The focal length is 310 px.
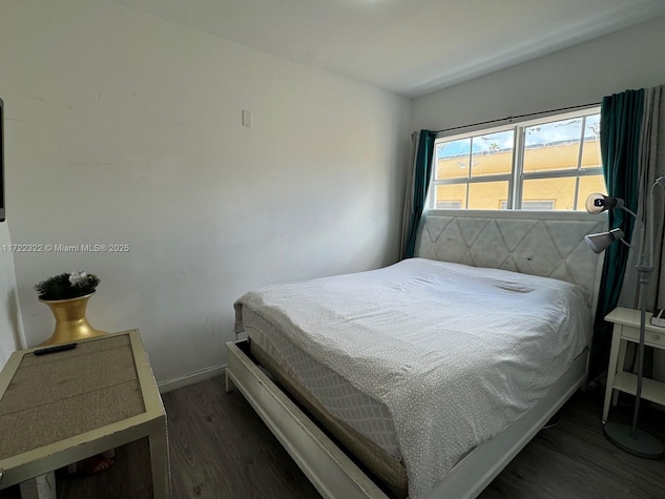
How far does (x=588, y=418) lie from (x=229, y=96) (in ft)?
11.2

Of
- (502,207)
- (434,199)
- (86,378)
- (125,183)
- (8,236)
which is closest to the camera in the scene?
(86,378)

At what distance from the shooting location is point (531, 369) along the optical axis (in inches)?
59.6

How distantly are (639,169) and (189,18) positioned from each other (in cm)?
324

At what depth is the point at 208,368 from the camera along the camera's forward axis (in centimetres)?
253

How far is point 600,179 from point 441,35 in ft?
5.43

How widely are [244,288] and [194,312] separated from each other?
0.43 m

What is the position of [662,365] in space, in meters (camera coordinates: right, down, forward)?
(2.28, 0.80, 2.15)

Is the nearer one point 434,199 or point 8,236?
point 8,236

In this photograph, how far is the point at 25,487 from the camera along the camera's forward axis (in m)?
0.94

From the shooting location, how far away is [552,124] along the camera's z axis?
266 cm

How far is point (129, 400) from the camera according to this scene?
1.00m

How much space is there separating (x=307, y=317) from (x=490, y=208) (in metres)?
2.29

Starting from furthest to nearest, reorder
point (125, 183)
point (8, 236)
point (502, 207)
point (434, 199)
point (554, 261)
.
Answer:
point (434, 199) > point (502, 207) > point (554, 261) > point (125, 183) > point (8, 236)

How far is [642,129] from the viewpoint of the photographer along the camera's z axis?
6.86 ft

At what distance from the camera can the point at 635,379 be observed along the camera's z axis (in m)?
2.05

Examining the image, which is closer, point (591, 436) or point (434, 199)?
point (591, 436)

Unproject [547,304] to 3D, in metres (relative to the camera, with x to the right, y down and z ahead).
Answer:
(1.39, 0.35, 2.00)

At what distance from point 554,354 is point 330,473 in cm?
134

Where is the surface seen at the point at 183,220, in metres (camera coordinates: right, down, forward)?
(-1.12, -0.22, 2.31)

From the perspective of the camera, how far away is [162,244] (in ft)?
7.34

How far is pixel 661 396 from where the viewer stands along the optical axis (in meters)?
1.88
